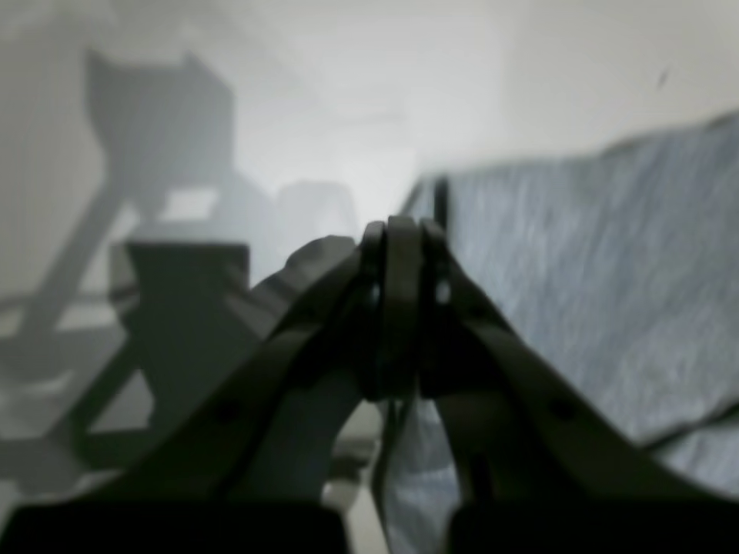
**Question:** What's the distance from my viewpoint to the surface at (291, 65) (centimeters)? Round it.
**Answer:** Depth: 17 cm.

**Question:** ok so the surface at (710, 32) and the surface at (172, 312), which one is further away from the camera in this shot
**Answer:** It would be the surface at (710, 32).

**Question:** Next, the distance between the surface at (710, 32) and the surface at (336, 165). (in centimeters) Round it.
**Answer:** ~21 cm

**Question:** Give me the depth of the surface at (74, 319). (in centimeters) Round it.
**Answer:** 16 cm.

**Question:** What's the z-distance of the surface at (93, 91) from the camera (centimeters)? Round it.
**Answer:** Maybe 16 cm.

**Question:** is the camera less than 20 cm away from the surface at (336, 165)
Answer yes or no.
**Answer:** Yes

**Question:** What distance separates the surface at (118, 155) from the camera (centimeters)? Round it.
**Answer:** 16 cm.

**Question:** Give me the direct distance from the surface at (118, 155) to the surface at (291, 65). (in centimeters) Round it.
**Answer:** About 7 cm apart.

